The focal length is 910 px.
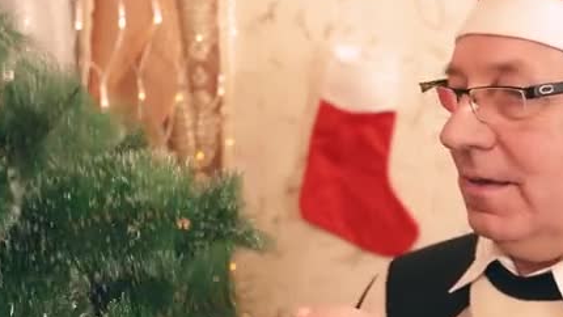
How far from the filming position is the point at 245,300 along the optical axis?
117 centimetres

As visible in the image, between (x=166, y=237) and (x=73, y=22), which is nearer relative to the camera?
(x=166, y=237)

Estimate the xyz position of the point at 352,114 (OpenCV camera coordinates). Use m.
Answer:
(0.13, -0.08, 1.65)

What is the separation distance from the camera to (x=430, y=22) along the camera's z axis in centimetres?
164

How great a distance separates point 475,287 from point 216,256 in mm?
331

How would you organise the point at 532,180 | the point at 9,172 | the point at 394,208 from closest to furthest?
the point at 9,172
the point at 532,180
the point at 394,208

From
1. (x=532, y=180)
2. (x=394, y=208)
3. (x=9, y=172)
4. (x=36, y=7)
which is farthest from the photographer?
(x=394, y=208)

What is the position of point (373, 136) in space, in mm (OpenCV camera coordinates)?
(167, -39, 1647)

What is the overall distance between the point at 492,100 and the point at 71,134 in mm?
418

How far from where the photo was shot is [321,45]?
169 centimetres

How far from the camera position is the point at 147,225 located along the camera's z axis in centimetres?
84

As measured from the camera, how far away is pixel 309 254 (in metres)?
1.72

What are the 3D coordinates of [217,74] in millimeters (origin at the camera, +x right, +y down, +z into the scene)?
(-108, -144, 1546)

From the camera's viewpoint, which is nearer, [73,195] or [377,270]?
[73,195]

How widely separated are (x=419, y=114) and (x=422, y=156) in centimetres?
8

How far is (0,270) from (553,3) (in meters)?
0.60

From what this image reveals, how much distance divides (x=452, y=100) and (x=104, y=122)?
1.27 ft

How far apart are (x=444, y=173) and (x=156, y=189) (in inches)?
35.5

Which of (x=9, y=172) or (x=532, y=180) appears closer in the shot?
(x=9, y=172)

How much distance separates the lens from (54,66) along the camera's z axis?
83cm

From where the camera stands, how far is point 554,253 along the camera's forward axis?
943 mm

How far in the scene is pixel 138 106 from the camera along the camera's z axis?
147cm

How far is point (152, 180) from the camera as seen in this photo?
0.85m
